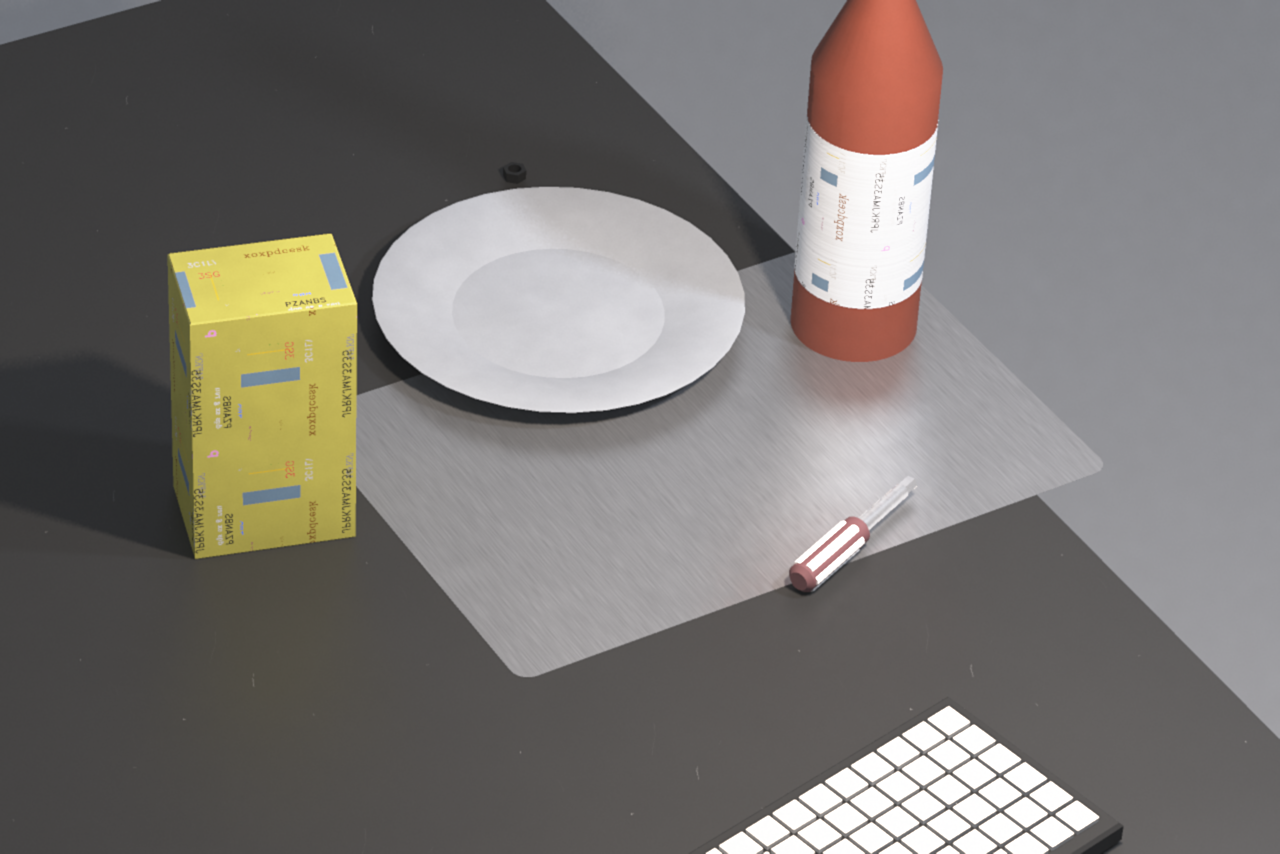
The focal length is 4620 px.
Prompt: The nut near column 514, row 172 is how far from the box near column 263, row 394 in m?
Response: ~0.41 meters

Prompt: Tell me the distance from the viewpoint to pixel column 855, row 258. Report lengths in m.
Response: That's 2.68 meters.

Prompt: Is the distance from the camera to pixel column 829, row 843 smaller than the distance from the camera to pixel column 430, row 122?
Response: yep

Prompt: Tell me how far into the scene the nut near column 514, row 172 sits, measured from the camera. Report lengths in m.
Response: Somewhere near 2.87 meters.

Prompt: Find the real distance, not the image one, between pixel column 829, row 843 and the screwdriver near column 844, row 541. Report lengths in m.
Response: ~0.24 meters

Prompt: If I drew a straight line from pixel column 344, row 821 to the plate near column 558, row 299, how long would it be in m?
Response: Around 0.46 meters.

